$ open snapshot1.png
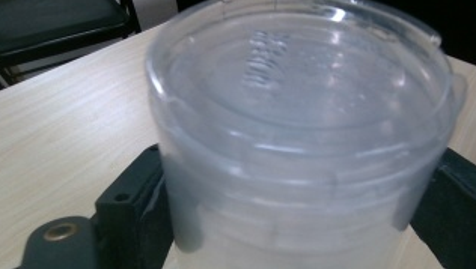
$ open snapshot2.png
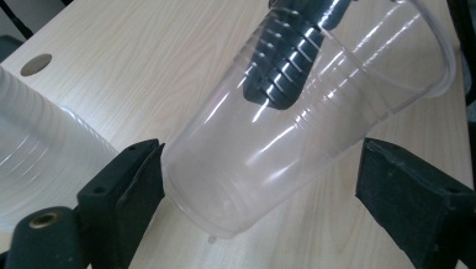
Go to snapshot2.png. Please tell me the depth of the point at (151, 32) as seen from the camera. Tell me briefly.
Roughly 369 millimetres from the viewpoint.
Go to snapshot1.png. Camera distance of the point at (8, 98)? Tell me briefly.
Somewhere near 352 millimetres.
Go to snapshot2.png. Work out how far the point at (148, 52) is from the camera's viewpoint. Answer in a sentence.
The point at (148, 52) sits about 342 millimetres away.
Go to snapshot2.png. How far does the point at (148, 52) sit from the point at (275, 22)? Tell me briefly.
About 267 millimetres, straight-line.
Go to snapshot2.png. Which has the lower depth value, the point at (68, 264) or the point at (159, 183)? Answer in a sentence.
The point at (68, 264) is the nearer one.
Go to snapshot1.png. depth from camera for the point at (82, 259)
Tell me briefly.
Around 57 millimetres.
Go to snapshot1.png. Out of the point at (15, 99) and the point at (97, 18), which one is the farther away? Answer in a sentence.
That would be the point at (97, 18).
